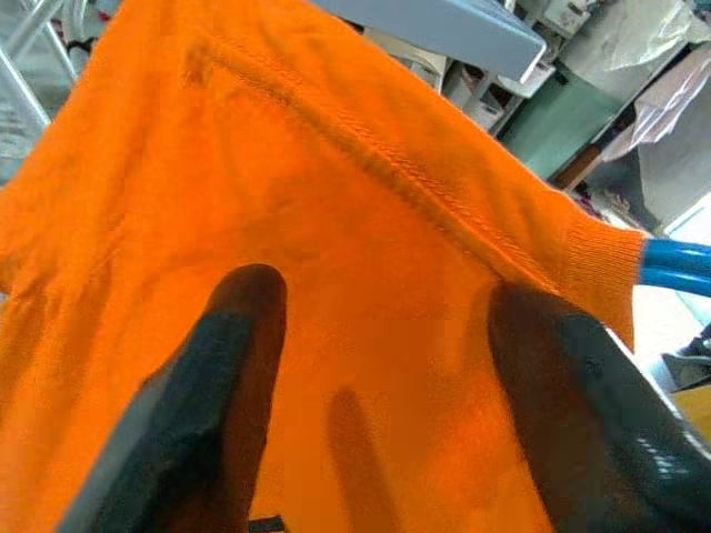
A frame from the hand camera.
Between the spot at pixel (104,269) and the spot at pixel (208,332), the one that comes first in depth is the spot at pixel (208,332).
Measured point to point, the spot at pixel (12,275) and the spot at pixel (151,68) are 0.087 metres apart.
Looking at the spot at pixel (151,68) and the spot at pixel (650,267), the camera sits closer to the spot at pixel (650,267).
Of the spot at pixel (12,275) and the spot at pixel (541,341), the one with the larger depth is the spot at pixel (12,275).
In this image, the depth of the spot at pixel (360,71) is roughly 0.106 metres.
